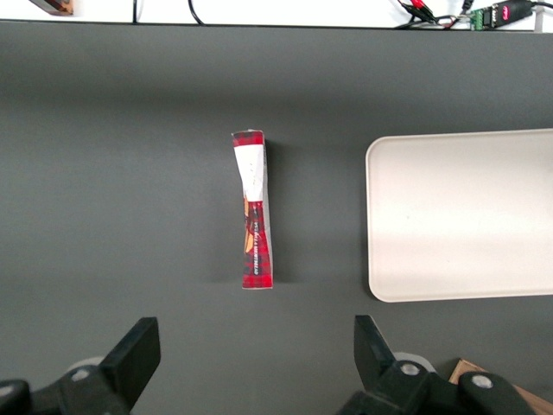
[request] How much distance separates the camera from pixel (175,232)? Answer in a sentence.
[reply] It's 549mm away.
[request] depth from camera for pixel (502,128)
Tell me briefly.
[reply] Depth: 526mm.
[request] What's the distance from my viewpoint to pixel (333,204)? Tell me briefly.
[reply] About 540mm from the camera.
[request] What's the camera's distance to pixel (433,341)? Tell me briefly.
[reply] 558mm or so.
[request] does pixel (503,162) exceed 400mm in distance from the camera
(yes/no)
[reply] Yes
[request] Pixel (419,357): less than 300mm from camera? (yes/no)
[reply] No
